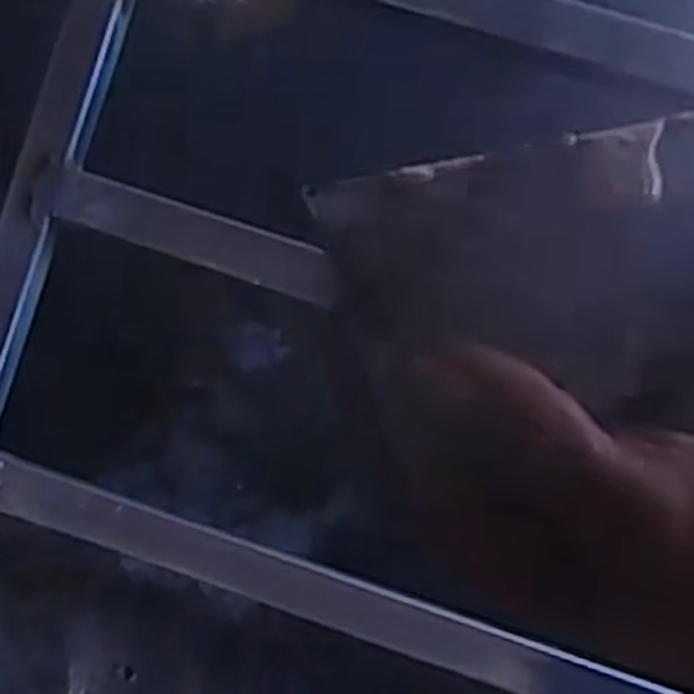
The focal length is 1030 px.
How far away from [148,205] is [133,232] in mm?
11

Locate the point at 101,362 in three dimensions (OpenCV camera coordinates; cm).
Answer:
(-10.1, 0.6, 41.5)

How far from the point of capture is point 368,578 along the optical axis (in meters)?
0.402

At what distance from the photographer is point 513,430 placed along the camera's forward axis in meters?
0.256

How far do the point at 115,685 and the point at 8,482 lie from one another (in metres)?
0.088

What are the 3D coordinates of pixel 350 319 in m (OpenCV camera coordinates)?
(0.000, -0.007, 0.277)

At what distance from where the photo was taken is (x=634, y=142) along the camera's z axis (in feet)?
0.937

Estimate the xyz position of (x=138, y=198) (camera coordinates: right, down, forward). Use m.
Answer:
(-0.079, -0.056, 0.387)

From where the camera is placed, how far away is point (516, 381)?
10.01 inches

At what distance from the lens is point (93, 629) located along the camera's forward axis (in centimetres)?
38.2

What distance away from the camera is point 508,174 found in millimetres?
283

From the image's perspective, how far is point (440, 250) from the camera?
0.277 metres

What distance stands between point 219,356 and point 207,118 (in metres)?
0.121

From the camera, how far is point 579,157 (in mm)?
284

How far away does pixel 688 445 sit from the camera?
0.828ft
